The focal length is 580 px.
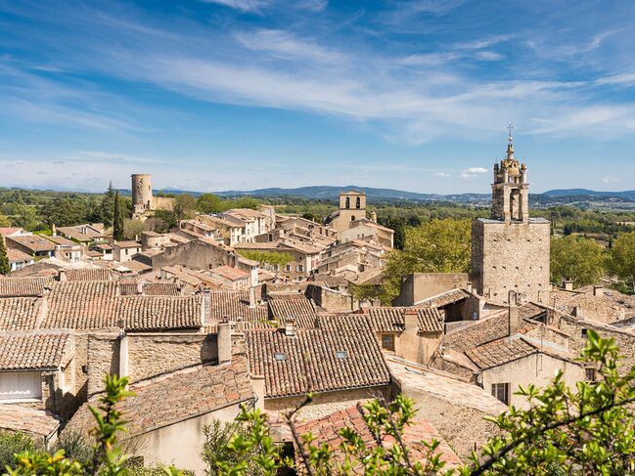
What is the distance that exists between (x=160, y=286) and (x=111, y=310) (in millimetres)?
18122

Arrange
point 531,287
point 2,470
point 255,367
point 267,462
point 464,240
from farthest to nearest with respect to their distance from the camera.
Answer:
point 464,240, point 531,287, point 255,367, point 2,470, point 267,462

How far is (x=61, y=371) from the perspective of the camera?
13834 millimetres

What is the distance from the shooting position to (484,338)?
62.0ft

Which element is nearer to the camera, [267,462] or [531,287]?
[267,462]

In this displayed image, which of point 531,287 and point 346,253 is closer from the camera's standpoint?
point 531,287

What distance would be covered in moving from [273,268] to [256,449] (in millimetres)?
62439

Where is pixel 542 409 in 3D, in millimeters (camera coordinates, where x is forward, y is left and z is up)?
(5398, -2089, -1590)

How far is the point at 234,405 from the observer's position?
443 inches

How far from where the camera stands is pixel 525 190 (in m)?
31.8

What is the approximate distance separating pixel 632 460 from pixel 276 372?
32.2ft

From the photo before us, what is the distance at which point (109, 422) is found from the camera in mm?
4823

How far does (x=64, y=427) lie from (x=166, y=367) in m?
2.66

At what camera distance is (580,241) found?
228 feet

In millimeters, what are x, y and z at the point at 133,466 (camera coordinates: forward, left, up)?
(10110, 3232, -4024)

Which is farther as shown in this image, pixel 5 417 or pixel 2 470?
pixel 5 417

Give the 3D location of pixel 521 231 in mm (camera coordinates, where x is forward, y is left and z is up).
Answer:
(31491, -11025, 368)

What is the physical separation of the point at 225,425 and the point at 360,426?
2568 millimetres

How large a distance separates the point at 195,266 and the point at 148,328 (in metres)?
44.1

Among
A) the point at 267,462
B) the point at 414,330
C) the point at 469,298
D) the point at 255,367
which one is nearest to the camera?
the point at 267,462

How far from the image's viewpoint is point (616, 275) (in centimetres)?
7242

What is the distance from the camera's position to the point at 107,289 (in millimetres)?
19555

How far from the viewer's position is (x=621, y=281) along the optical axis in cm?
7205
